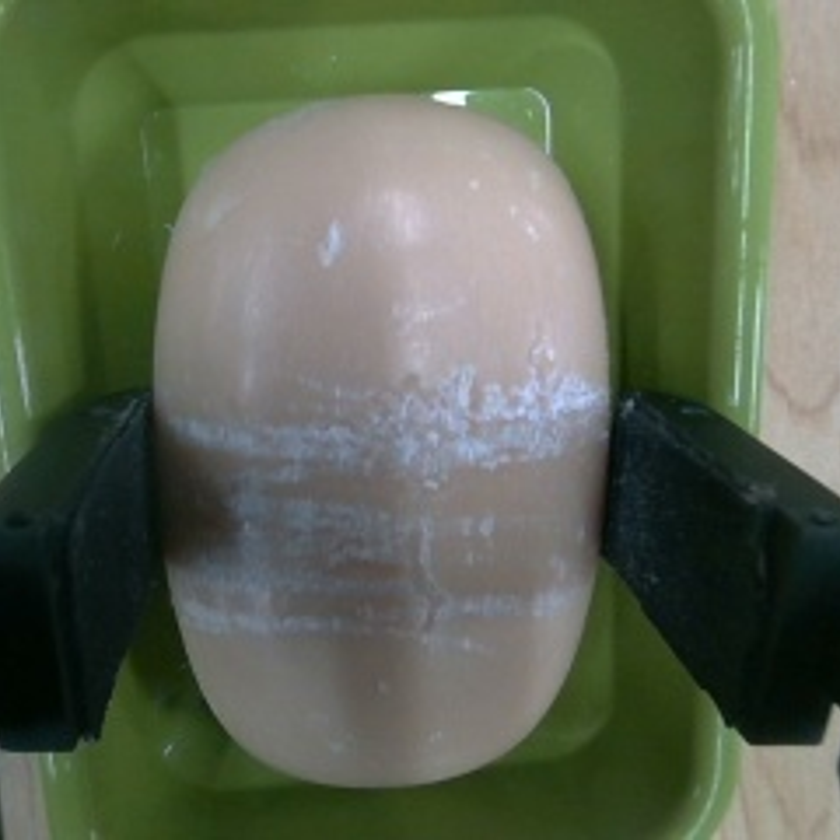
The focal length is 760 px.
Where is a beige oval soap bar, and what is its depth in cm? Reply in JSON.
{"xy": [383, 323], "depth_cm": 7.1}
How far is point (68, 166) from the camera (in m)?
0.091
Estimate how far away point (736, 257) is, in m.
0.083
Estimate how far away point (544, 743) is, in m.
0.112
